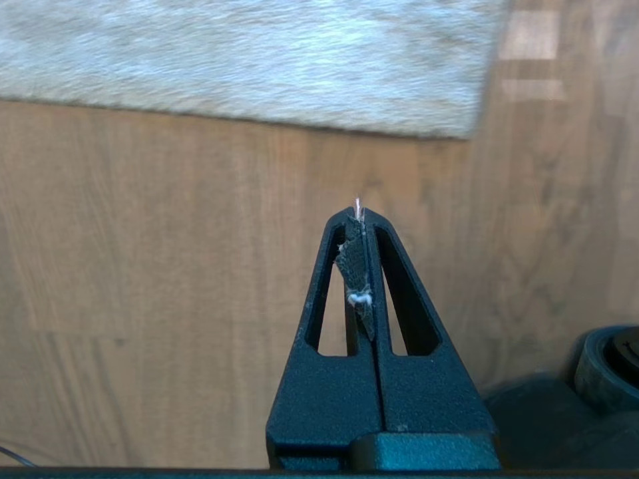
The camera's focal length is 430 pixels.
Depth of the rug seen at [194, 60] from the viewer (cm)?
39.7
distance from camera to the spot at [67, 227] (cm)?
48.3
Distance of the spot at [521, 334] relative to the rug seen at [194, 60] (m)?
0.465
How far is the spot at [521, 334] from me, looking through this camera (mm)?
513
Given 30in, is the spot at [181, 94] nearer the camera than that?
yes
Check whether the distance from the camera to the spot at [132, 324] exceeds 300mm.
yes
